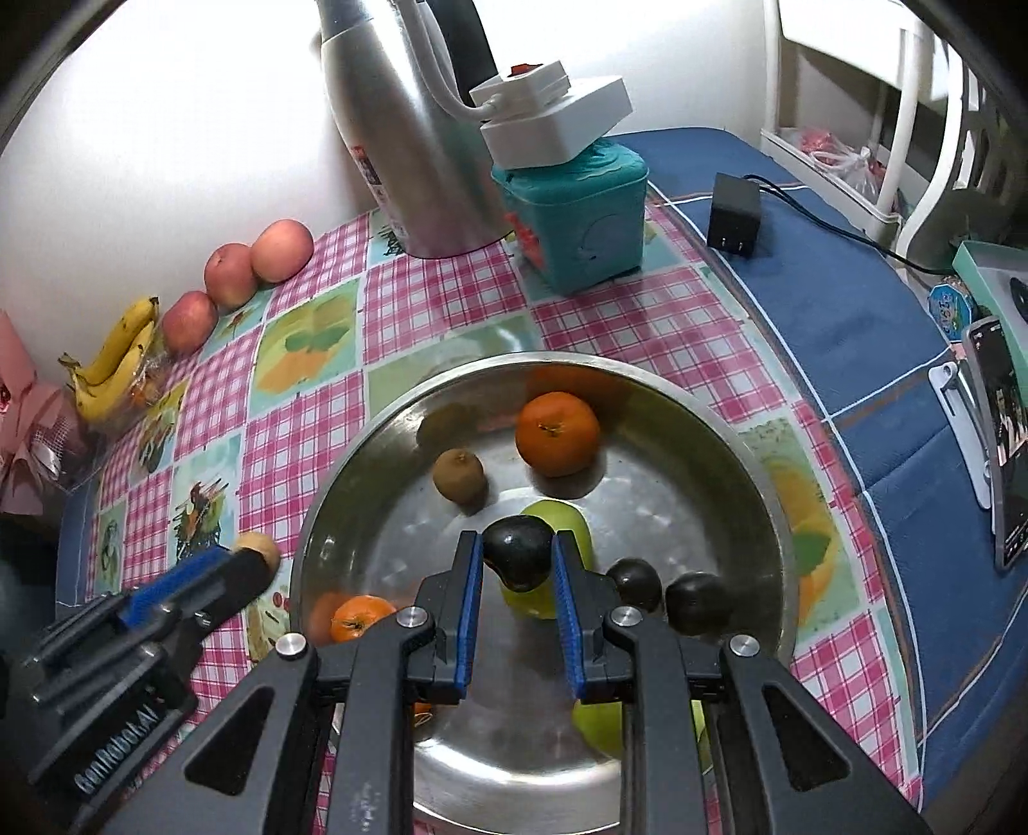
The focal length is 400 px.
Q1. If the camera focused exactly on the brown kiwi, would the small black fruit at (518, 551) be blurred because it lies in front of the focus or behind the focus?
A1. in front of the focus

Q2. Suppose the image is mirrored top-to-bottom; is the white power strip then positioned lower in it than the brown kiwi?
A2. yes

